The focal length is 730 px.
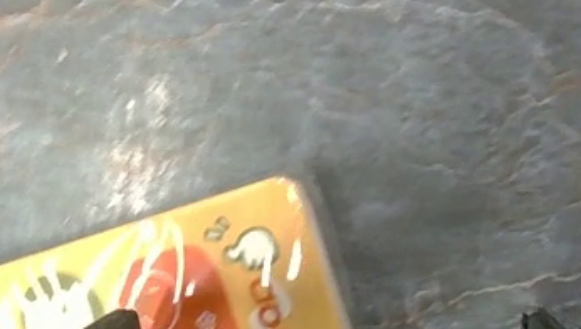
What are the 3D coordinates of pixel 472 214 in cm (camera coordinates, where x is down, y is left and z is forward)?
(1.0, -3.8, 14.8)

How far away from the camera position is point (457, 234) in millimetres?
150

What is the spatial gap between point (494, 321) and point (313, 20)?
0.241 feet

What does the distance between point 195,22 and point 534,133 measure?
0.244ft

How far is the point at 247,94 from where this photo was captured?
15.8cm

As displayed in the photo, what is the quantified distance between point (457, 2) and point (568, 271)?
59 millimetres

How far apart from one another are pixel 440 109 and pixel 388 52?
1.6cm

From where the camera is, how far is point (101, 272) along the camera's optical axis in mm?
160

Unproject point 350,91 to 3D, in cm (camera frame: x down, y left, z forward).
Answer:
(-1.5, -1.3, 15.2)

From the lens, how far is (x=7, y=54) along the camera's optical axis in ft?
0.561

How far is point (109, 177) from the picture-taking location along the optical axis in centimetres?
16.8

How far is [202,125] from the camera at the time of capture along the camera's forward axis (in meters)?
0.161

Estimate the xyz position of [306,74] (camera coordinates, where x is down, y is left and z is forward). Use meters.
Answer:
(-0.018, -0.004, 0.154)

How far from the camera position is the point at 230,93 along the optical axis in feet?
0.521

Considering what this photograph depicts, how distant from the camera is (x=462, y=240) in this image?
0.149 metres

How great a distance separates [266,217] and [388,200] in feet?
0.085

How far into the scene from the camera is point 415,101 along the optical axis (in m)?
0.149
